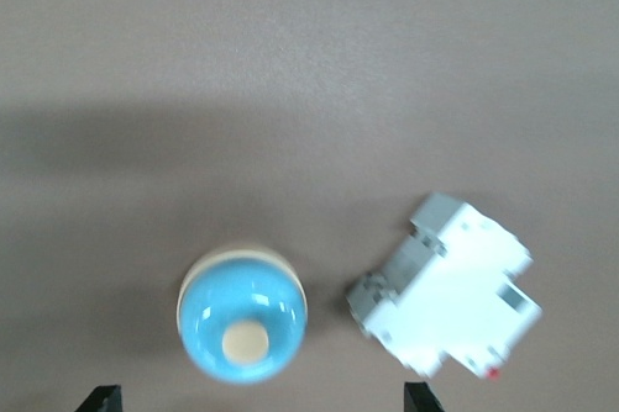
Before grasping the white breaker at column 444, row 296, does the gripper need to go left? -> no
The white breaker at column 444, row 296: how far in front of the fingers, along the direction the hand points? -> 0.055m ahead.
